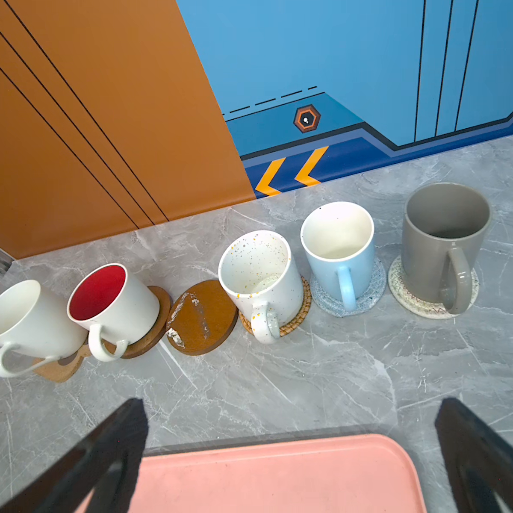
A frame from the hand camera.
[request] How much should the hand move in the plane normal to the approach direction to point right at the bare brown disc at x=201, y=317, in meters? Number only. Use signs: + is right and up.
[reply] [-0.133, -0.186]
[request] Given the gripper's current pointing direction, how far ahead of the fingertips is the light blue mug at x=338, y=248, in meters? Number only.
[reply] 0.279
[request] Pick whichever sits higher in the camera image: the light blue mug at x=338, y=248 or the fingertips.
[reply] the light blue mug at x=338, y=248
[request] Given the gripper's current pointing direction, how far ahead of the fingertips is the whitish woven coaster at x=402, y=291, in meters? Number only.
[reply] 0.248
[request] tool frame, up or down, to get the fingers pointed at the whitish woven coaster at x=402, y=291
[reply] down
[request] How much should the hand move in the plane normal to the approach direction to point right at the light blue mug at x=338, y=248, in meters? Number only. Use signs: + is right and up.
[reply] [0.061, -0.085]
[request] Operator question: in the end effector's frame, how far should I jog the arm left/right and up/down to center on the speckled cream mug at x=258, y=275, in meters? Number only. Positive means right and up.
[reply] [-0.049, -0.133]
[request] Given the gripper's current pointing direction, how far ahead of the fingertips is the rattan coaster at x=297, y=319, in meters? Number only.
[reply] 0.245
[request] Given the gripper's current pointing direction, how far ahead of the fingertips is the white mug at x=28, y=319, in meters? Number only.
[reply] 0.230
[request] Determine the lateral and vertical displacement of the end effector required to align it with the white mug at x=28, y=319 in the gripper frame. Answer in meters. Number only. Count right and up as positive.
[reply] [-0.336, -0.153]
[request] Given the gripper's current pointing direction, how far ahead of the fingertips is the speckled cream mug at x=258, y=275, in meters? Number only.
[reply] 0.296
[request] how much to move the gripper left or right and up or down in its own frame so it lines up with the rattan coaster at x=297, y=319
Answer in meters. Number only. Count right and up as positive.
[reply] [0.006, -0.168]
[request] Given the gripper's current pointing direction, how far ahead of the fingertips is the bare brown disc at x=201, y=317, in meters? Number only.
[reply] 0.272
